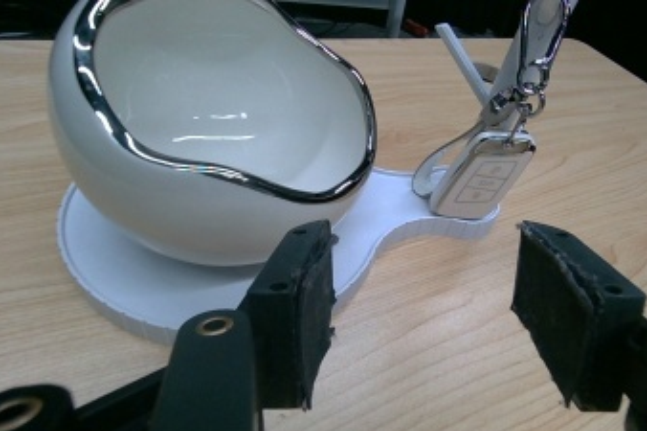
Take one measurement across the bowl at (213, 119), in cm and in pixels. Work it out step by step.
Physical size ≈ 12.9 cm
Edge pixels: (54, 133), (374, 133)
Size in pixels = 374 - 54 = 320 px
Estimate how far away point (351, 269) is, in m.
0.226
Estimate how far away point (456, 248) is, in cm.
27.1
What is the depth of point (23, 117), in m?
0.268
